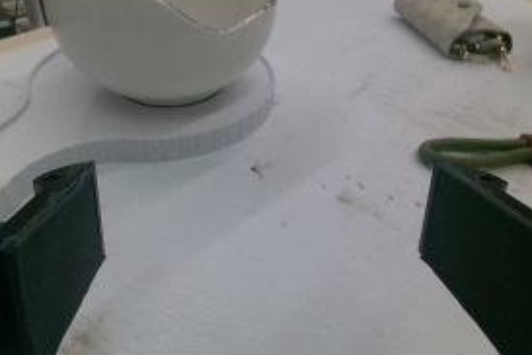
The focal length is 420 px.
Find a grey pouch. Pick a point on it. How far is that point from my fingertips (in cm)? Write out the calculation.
Where the fingertips would meet: at (262, 205), depth ~ 11.2 cm
Grey pouch: at (443, 14), depth ~ 37.1 cm
Forward = object depth - fingertip depth = 37.1 - 11.2 = 25.9 cm
Right of the fingertips ~ 18.5 cm
Down from the fingertips ~ -15.3 cm
Straight-line distance = sqrt(forward**2 + right**2 + down**2) = sqrt(25.9**2 + 18.5**2 + (-15.3)**2) = 35.3 cm
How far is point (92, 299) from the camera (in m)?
0.167
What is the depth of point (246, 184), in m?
0.227
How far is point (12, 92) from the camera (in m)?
0.283
